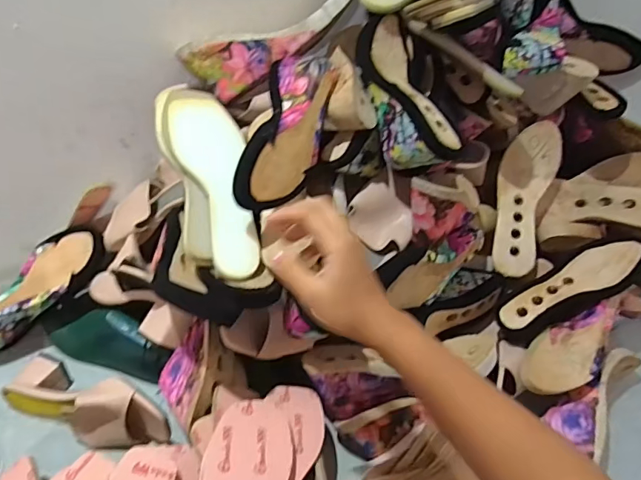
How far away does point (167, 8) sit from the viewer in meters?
0.771

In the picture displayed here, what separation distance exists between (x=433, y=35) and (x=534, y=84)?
207 millimetres

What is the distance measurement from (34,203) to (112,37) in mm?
280

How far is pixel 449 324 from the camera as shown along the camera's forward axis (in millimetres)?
664

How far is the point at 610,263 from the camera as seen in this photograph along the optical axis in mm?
657

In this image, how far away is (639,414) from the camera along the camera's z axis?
0.676 m

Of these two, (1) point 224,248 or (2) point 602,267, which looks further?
(2) point 602,267

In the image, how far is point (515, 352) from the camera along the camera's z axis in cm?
63.4

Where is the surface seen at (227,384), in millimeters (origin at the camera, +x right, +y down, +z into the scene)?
(-114, 177, 570)

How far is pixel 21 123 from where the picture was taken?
2.122 feet

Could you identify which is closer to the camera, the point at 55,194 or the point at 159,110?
the point at 159,110

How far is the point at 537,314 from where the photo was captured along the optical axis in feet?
2.096

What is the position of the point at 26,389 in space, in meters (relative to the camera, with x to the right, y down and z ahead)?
(-0.370, 0.188, 0.592)

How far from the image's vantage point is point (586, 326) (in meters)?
0.630

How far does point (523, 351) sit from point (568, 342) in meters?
0.058

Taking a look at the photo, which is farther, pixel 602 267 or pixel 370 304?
pixel 602 267

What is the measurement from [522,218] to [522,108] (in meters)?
0.192

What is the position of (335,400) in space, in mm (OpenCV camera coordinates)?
(19, 203, 588)

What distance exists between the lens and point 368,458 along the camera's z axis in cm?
58.6

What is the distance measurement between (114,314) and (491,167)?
62.1cm

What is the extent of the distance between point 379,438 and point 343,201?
11.95 inches

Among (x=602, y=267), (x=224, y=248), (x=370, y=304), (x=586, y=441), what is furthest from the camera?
(x=602, y=267)

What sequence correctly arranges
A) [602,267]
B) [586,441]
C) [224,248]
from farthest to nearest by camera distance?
[602,267], [586,441], [224,248]
